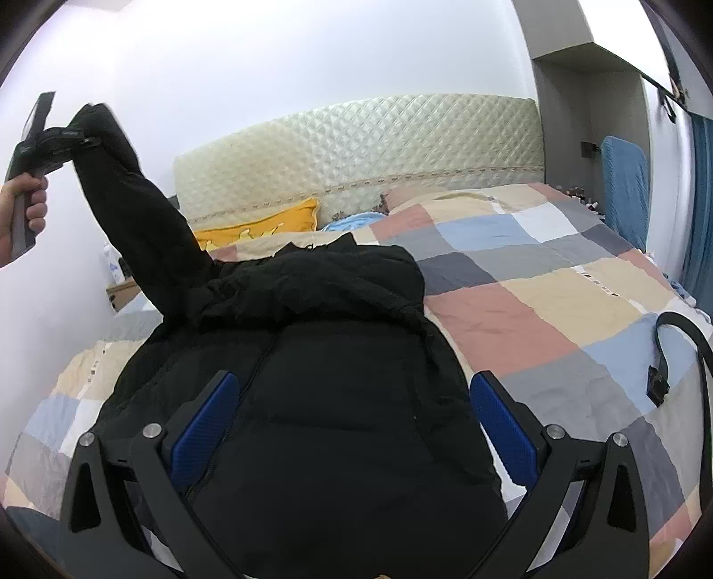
More than 10 centimetres between the camera and pixel [236, 489]? True or false?
=> true
Do you have the checked bedspread in sight? True or false?
=> true
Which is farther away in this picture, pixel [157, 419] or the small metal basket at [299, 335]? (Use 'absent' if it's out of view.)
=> absent
Where in the image can you see a quilted headboard? (Use 'absent' if it's out of view.)
=> [357, 156]
Is the black padded jacket at [339, 401] in excess of 50 centimetres from the lens? True or false? (Use 'absent' if it's out of view.)
=> false
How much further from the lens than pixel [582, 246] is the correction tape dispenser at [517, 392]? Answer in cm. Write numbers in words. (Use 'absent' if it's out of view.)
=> absent
